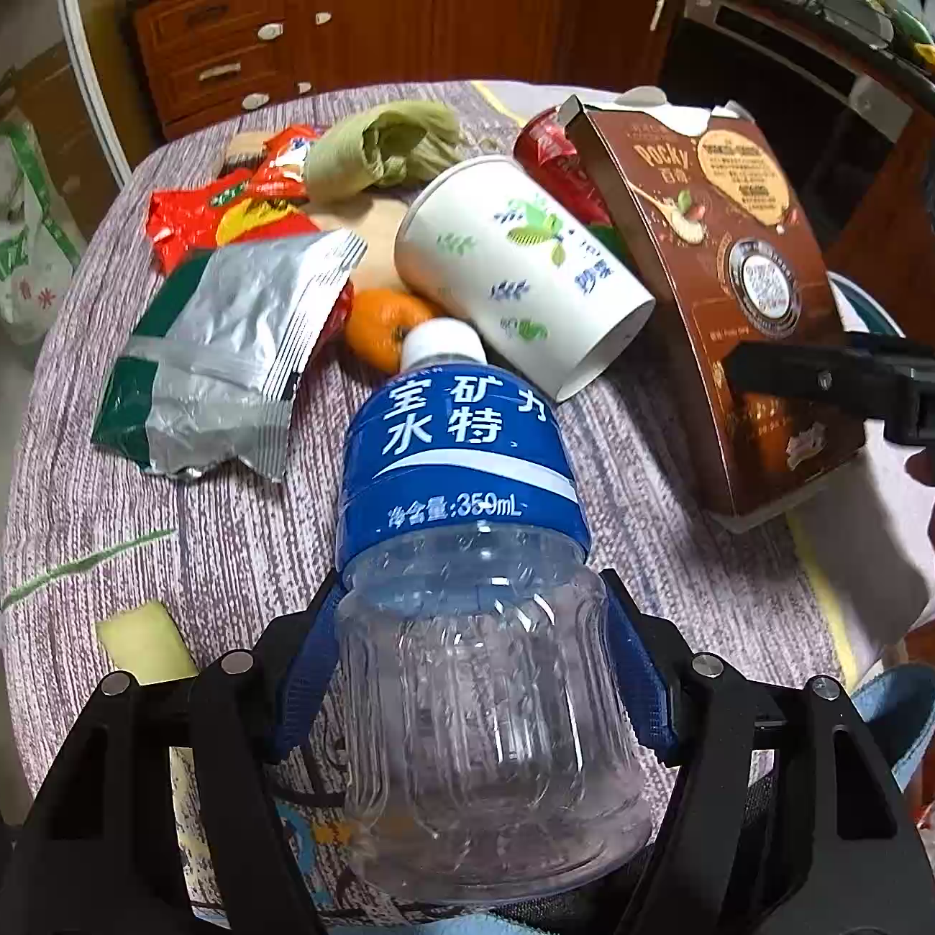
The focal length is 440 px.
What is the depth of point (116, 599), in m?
0.125
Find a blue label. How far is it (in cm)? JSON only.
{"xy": [452, 443], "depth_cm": 9.9}
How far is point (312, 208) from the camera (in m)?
0.179
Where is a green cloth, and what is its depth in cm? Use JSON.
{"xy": [400, 141], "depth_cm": 17.8}
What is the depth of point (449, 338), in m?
0.142
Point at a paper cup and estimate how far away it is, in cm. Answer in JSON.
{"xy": [484, 242], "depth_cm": 13.9}
